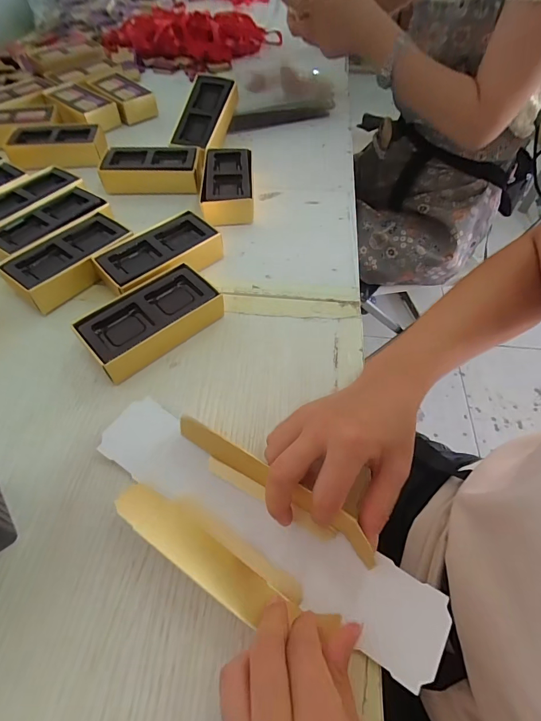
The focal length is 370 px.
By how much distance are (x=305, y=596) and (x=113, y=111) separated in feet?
2.112

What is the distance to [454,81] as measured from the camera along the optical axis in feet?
1.849

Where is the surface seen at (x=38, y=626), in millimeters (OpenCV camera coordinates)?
(-134, 153, 215)

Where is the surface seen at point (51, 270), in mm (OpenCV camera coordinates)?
(-206, -85, 352)

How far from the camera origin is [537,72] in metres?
0.504

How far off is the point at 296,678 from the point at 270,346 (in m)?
0.230

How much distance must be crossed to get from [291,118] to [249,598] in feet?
2.025

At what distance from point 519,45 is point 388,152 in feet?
0.841

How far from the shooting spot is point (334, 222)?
0.435 meters

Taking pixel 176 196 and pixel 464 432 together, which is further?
pixel 464 432

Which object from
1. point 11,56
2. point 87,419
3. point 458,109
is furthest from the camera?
point 11,56

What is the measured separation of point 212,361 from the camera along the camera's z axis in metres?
0.324

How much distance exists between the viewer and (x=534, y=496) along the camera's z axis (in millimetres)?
215

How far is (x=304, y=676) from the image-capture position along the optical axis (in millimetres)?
161

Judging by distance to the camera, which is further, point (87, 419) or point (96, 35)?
point (96, 35)

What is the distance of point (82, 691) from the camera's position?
0.202m

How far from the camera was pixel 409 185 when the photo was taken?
73.7 cm

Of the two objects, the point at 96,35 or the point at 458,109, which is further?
the point at 96,35

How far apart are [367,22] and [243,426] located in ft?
2.365

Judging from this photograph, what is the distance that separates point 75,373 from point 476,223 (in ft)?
2.420

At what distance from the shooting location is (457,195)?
0.697 metres

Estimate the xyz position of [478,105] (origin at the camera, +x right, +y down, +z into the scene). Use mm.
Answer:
(298, -365, 535)

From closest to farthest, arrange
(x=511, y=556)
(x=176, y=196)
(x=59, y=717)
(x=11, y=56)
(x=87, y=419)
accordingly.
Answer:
(x=59, y=717) → (x=511, y=556) → (x=87, y=419) → (x=176, y=196) → (x=11, y=56)
